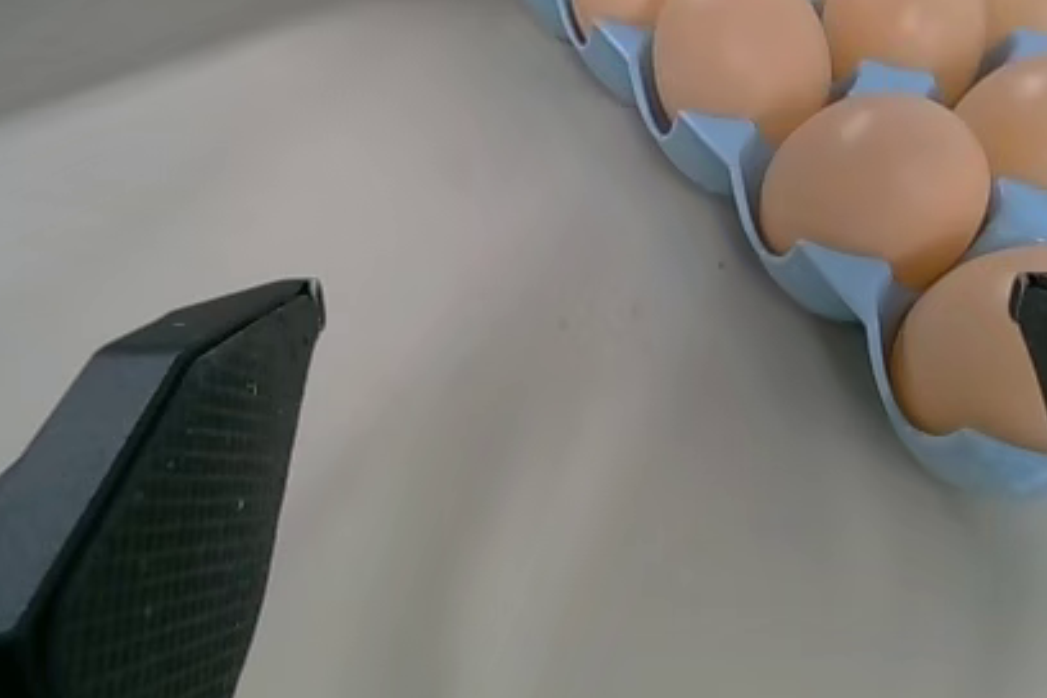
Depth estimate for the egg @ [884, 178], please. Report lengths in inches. 7.9 in, roughly.
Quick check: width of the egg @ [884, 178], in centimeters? 4.3 cm or so.
